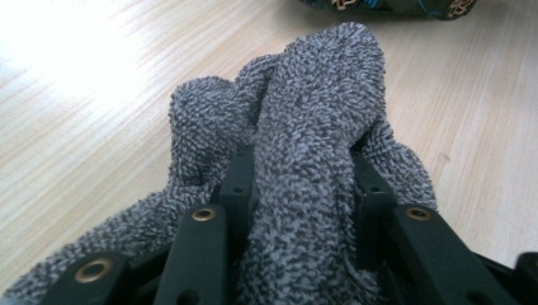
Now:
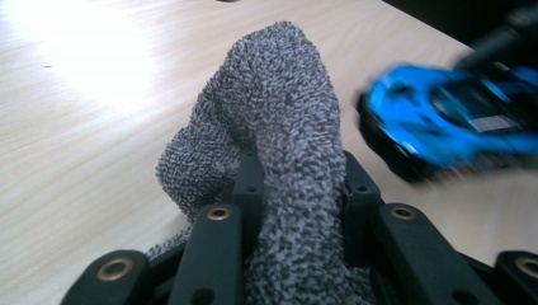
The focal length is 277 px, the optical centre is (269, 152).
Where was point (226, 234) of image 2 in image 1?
on the gripper
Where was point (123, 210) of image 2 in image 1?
[31, 139]
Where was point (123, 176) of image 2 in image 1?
[28, 106]
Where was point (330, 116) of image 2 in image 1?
moved
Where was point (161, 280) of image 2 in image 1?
on the gripper
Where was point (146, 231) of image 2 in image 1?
[59, 155]
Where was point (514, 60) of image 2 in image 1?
out of view
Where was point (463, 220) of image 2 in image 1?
[454, 69]
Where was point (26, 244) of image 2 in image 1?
out of view
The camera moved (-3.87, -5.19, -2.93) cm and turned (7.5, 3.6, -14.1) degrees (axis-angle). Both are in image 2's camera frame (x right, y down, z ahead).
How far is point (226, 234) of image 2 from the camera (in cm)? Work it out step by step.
In image 1: it moves with the camera, so can't triangulate
Estimated depth ≈ 6.2 cm
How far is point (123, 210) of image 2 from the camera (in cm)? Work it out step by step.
In image 1: (31, 139)
Lens distortion: small
With the camera's turn undone = (31, 139) rotated by (-7.5, -3.6, 14.1) degrees = (9, 113)
Parallax in x = 9 - 123 = -114 px
Pixels from centre = 9 - 269 = -260 px
Depth = (focal length · move right - pixels from centre · move ahead) / parallax = (277 · (-3.87) - (-260) · (-2.93)) / (-114) = (-1071.99 - 761.8) / (-114) = -1833.79 / (-114) = 16.1 cm
